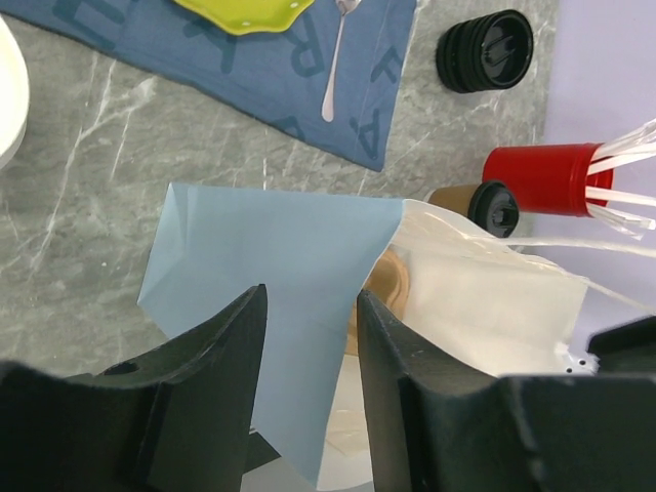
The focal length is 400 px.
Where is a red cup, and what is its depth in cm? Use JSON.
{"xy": [547, 178], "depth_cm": 57.5}
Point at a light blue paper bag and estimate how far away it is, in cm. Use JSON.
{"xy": [313, 246], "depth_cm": 18.3}
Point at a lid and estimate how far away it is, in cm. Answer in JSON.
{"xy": [493, 212], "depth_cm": 49.1}
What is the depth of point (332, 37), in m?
0.427
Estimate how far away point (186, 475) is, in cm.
7.3
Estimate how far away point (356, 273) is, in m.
0.158
